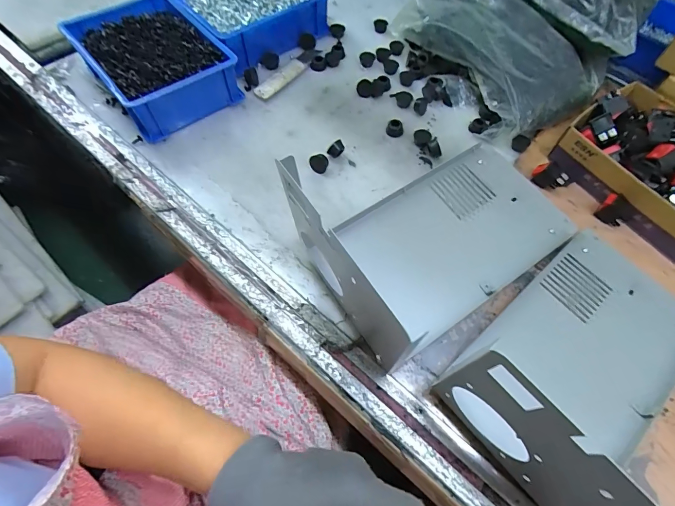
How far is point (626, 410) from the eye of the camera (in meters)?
0.32

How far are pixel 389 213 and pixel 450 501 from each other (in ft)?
0.93

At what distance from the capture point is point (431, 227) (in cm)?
41.2

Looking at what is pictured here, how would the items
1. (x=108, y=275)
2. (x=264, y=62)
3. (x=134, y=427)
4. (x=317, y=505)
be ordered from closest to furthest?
(x=317, y=505)
(x=134, y=427)
(x=264, y=62)
(x=108, y=275)

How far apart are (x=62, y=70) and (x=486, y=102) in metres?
0.58

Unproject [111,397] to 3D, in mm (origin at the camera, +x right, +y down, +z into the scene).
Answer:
(-164, 106, 292)

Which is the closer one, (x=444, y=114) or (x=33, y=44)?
(x=444, y=114)

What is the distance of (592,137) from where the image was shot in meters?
0.43

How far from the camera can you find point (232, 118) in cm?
51.6

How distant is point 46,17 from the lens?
0.59 meters

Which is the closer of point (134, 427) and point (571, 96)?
point (134, 427)

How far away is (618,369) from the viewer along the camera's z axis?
34.3cm

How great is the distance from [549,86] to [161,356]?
58.7 cm

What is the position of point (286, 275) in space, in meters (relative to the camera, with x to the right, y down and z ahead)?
(-0.053, 0.024, 0.409)

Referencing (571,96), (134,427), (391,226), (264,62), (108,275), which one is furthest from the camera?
(108,275)

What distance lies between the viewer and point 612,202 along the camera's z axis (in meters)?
0.42

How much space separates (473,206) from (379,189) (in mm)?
119

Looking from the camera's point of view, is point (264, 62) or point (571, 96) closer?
point (571, 96)

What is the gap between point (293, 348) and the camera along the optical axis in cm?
37.3

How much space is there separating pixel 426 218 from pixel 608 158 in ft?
0.77

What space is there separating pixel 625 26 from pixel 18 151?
1.31m

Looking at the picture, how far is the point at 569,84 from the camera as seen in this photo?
474 mm

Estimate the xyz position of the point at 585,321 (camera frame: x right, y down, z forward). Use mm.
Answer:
(260, 72, 367)
